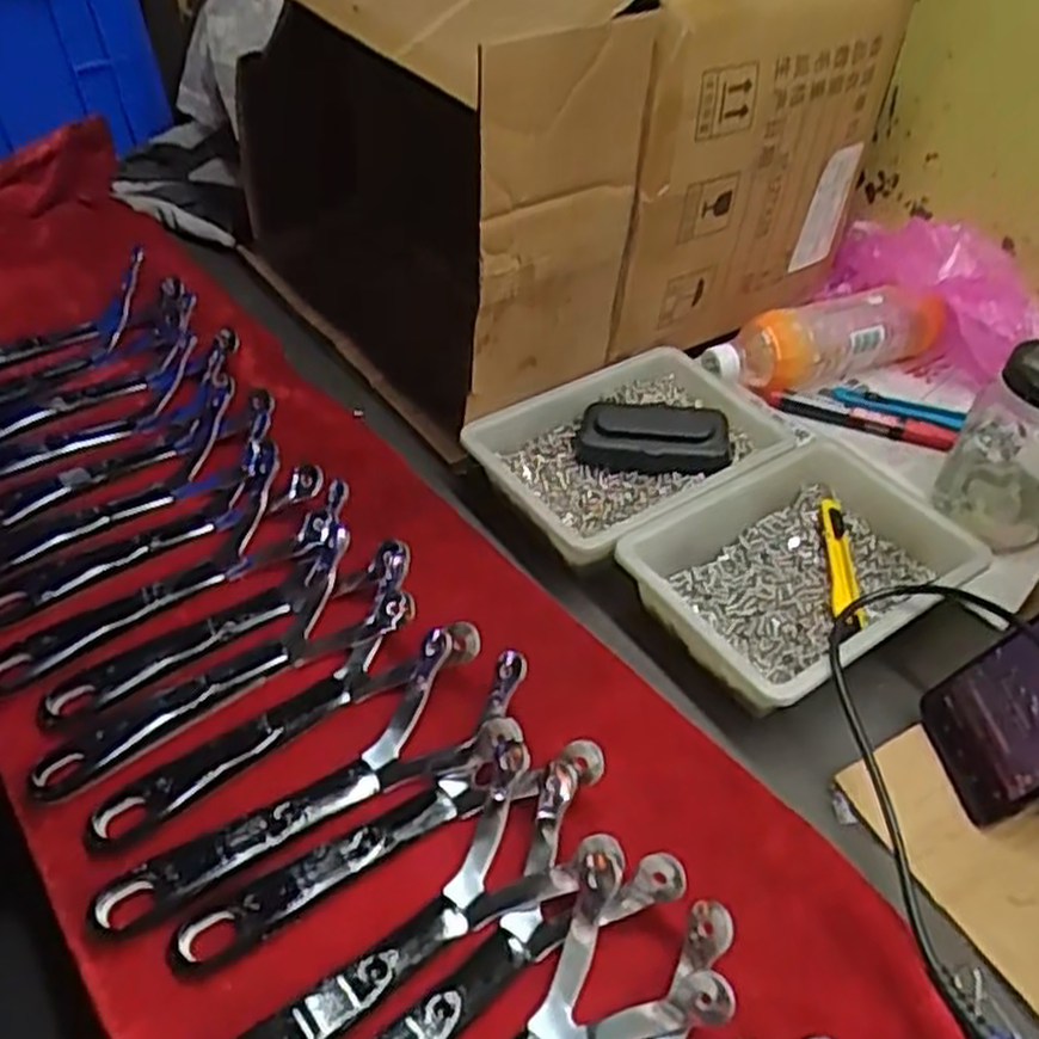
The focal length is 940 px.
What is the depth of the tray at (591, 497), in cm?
67.9
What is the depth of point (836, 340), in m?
0.753
